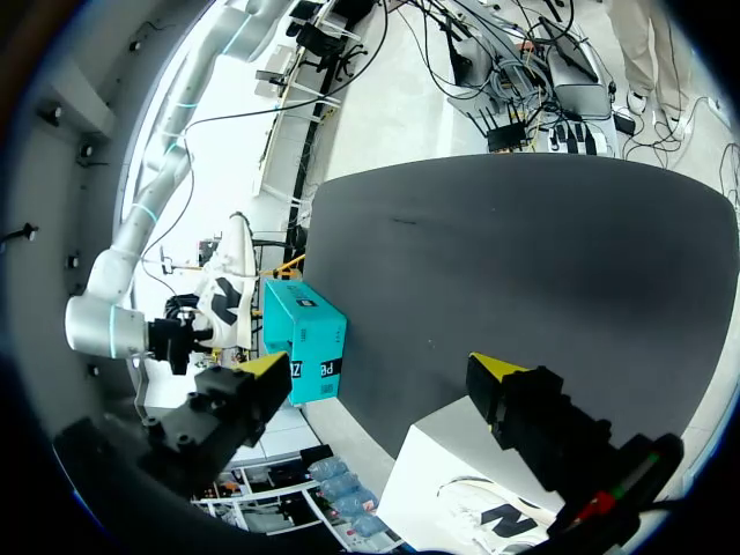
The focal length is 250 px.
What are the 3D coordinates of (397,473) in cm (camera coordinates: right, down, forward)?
(2.8, 31.5, 27.6)

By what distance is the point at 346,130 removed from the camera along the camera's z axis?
2.42 m

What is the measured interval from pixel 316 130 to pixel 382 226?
344.6cm

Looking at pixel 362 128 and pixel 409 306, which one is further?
pixel 362 128

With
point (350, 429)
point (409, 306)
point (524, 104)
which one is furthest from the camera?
point (350, 429)

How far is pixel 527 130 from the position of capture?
81.2 centimetres

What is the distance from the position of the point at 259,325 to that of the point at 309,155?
263.6 cm

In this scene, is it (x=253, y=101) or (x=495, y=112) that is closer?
(x=495, y=112)

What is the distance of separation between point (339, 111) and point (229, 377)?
3.32 meters

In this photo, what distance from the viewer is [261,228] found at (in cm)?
304.2

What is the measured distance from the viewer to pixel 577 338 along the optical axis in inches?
9.07

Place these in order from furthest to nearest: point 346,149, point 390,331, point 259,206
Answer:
point 259,206 > point 346,149 > point 390,331

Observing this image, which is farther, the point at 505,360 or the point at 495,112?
the point at 495,112

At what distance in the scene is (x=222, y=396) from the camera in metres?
0.06

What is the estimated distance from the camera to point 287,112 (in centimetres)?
285.5

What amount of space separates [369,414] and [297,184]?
11.063 feet

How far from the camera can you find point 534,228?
0.29m

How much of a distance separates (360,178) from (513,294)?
20.39 inches

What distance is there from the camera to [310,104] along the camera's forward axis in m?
3.02

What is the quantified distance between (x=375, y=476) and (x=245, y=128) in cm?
437.5

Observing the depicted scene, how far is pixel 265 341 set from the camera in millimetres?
923

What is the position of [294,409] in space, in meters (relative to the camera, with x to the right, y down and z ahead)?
(-1.277, 2.131, 3.078)

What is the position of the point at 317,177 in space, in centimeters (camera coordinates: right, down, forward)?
(-78.8, -118.1, 291.1)
